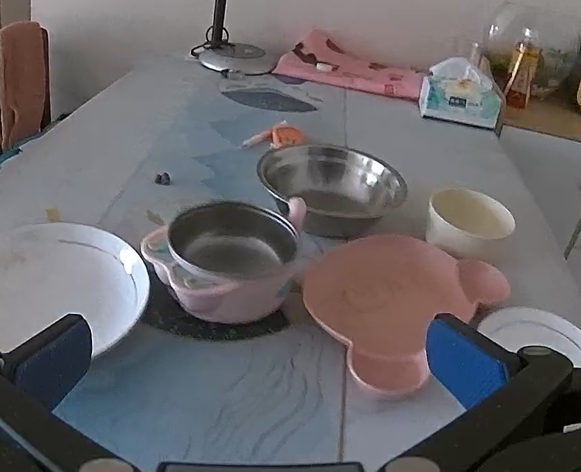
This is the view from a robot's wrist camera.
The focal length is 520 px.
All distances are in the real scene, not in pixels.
<question>Now find how far the spot at (221, 259) is from the spot at (203, 438).</question>
<answer>7.6 inches</answer>
<question>Distance of the spot at (274, 399) from the lens?</question>
<answer>16.7 inches</answer>
<question>what is distance of the spot at (198, 63) to the camera</question>
<answer>45.9 inches</answer>
<question>I want to know how far the spot at (208, 91) is from the camera.</question>
<answer>40.0 inches</answer>
